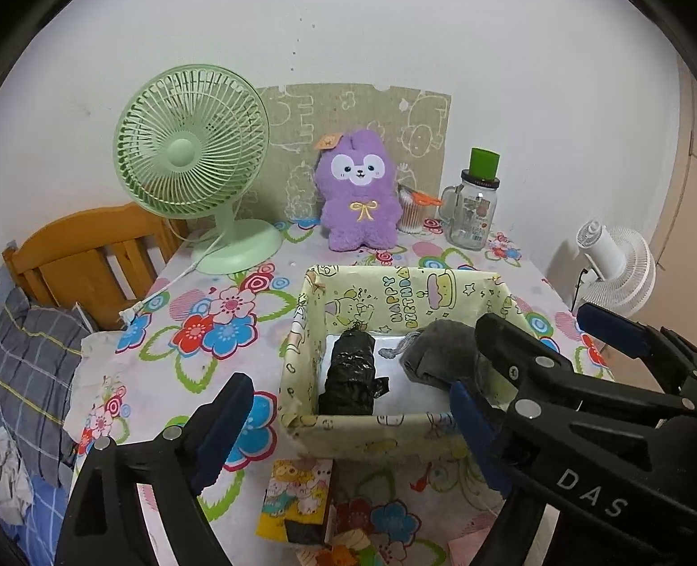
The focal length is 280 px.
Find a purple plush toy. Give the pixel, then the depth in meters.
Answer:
[358, 195], 0.427 meters

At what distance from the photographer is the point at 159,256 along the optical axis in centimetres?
56.1

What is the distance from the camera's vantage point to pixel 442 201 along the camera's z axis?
1.489 ft

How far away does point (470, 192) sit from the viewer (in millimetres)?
426

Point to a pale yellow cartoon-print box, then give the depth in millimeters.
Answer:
(297, 347), 184 millimeters

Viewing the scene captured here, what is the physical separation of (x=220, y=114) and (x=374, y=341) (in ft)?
1.022

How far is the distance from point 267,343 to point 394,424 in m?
0.208

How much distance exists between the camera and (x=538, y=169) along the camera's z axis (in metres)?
0.517

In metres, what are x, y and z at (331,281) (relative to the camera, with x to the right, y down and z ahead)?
(-0.015, -0.002, 0.258)

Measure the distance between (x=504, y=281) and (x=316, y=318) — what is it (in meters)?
0.333

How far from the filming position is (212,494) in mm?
163

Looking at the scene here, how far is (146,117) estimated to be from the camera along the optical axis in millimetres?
219

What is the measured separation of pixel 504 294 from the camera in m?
0.235

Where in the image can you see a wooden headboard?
(96, 253)

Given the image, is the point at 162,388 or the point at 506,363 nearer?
the point at 506,363

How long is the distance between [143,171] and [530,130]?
0.734 meters

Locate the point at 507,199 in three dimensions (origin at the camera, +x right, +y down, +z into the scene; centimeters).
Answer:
(38.3, -20.8, 56.7)

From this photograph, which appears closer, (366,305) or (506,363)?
(506,363)

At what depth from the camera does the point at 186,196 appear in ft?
0.972

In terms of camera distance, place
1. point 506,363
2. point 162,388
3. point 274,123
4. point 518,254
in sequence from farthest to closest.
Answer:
point 518,254 > point 274,123 > point 162,388 > point 506,363

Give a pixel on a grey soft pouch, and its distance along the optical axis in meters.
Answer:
[441, 352], 0.238 meters
